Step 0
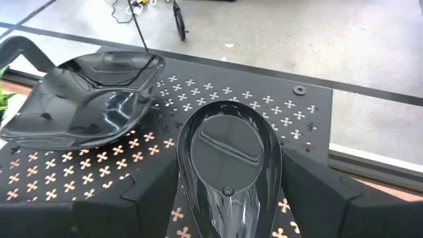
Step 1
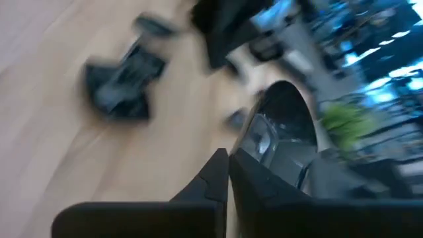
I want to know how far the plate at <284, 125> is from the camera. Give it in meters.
The image puts the plate at <284, 125> at a depth of 0.15 metres.
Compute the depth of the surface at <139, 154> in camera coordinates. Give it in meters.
Relative to the camera, the surface at <139, 154> sits at a depth of 0.28 metres.
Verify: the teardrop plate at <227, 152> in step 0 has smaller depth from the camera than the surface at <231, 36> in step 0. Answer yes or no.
yes
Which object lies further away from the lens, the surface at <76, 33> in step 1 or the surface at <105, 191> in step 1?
From the camera's viewpoint, the farther of the surface at <76, 33> in step 1 and the surface at <105, 191> in step 1 is the surface at <76, 33> in step 1.
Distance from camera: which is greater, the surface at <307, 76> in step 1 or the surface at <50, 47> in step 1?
Between the surface at <307, 76> in step 1 and the surface at <50, 47> in step 1, the one lying at greater depth is the surface at <307, 76> in step 1.
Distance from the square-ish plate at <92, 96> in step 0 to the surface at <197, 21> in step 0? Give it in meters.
The direct distance between the surface at <197, 21> in step 0 and the square-ish plate at <92, 96> in step 0 works out to 2.00 metres.
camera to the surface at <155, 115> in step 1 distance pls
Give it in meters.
From the lens, the surface at <155, 115> in step 1 is about 0.32 metres away.
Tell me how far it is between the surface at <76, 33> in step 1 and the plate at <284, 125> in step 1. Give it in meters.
Between the surface at <76, 33> in step 1 and the plate at <284, 125> in step 1, the distance is 0.31 metres.
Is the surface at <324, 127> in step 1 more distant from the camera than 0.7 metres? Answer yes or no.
no
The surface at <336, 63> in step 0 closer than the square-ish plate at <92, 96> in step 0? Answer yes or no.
no
